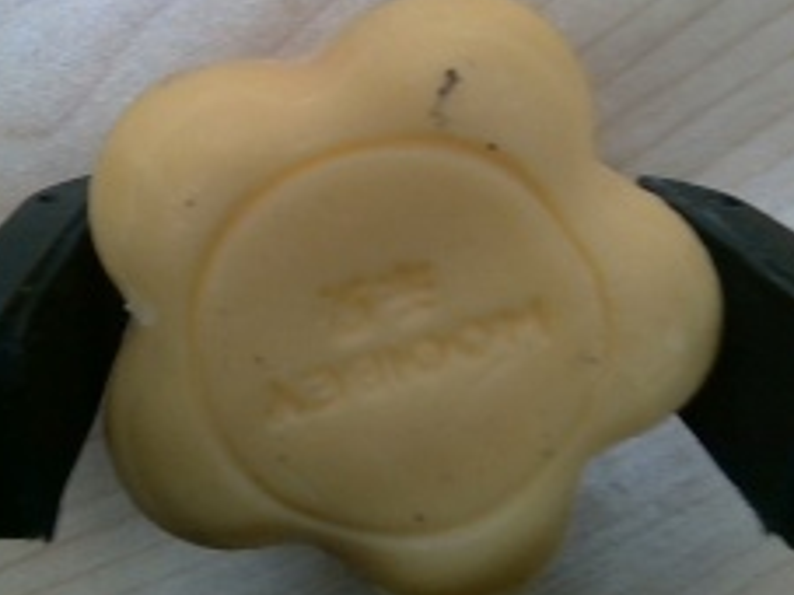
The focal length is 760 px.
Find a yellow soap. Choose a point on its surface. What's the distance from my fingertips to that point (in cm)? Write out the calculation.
Where the fingertips would meet: pixel (362, 264), depth ≈ 11.4 cm
Yellow soap: pixel (424, 299), depth ≈ 6.2 cm
Forward = object depth − fingertip depth = 6.2 − 11.4 = -5.2 cm
Right of the fingertips ≈ 0.1 cm
Down from the fingertips ≈ -0.1 cm
Distance = √(forward² + right² + down²) = √((-5.2)² + 0.1² + (-0.1)²) = 5.2 cm
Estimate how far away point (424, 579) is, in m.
0.067
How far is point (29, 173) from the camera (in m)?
0.104
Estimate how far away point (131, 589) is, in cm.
11.4
